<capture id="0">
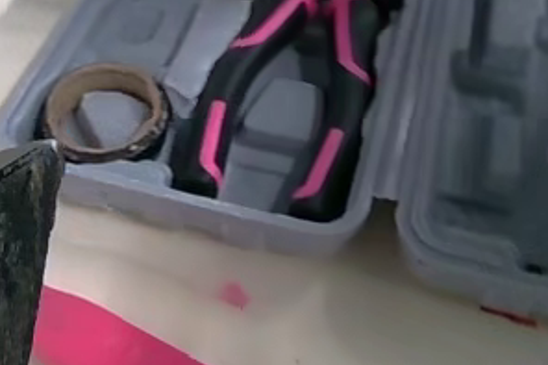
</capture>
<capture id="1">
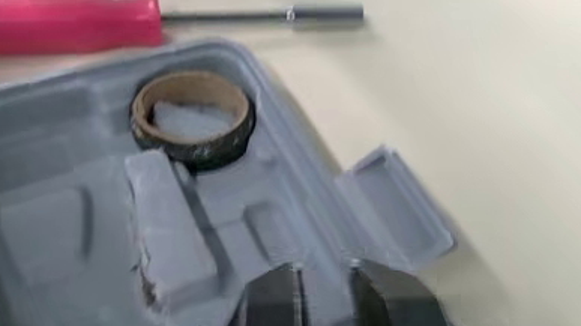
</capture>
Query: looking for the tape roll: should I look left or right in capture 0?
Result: left
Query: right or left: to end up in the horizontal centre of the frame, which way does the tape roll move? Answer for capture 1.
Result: right
